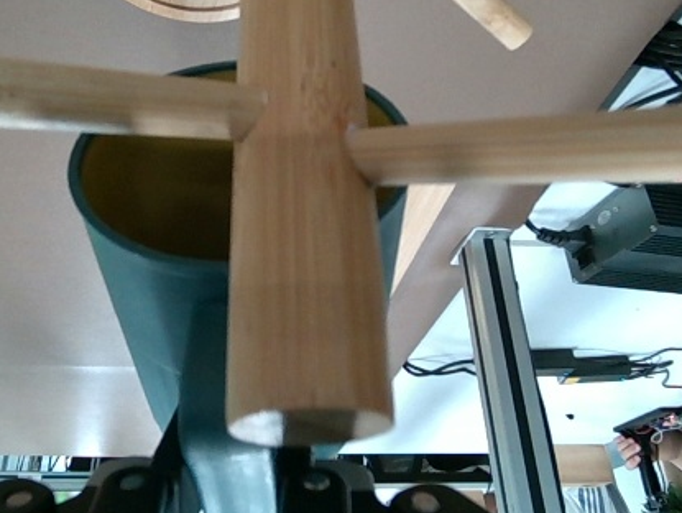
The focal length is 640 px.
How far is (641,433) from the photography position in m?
1.519

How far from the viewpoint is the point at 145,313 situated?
13.2 cm

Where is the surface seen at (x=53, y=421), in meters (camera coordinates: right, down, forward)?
(-0.603, 0.346, 1.303)

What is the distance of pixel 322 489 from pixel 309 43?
0.080m

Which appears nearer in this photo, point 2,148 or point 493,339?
point 2,148

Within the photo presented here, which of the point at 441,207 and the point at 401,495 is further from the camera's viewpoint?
the point at 441,207

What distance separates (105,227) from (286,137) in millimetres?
46

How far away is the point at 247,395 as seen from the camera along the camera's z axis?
0.087 metres

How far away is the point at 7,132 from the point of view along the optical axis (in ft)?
1.532

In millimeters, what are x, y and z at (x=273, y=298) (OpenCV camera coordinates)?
(-10, 6, 90)

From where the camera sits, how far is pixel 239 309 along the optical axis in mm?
93

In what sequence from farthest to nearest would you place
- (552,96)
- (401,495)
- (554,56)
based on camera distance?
1. (552,96)
2. (554,56)
3. (401,495)

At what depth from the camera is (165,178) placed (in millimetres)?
155

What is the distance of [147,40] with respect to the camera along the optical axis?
395 millimetres

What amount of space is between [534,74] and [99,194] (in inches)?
15.14

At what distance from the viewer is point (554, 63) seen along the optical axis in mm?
447

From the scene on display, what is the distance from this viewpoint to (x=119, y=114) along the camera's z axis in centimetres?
9.1

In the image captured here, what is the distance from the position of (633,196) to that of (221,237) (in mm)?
534

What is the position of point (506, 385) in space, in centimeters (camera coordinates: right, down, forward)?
(14.4, 11.2, 58.3)

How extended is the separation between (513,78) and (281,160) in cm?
39.7

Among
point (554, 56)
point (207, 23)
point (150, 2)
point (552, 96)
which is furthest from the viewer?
point (552, 96)

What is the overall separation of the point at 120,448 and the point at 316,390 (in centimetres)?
163.7

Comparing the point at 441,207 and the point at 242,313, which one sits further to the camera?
the point at 441,207
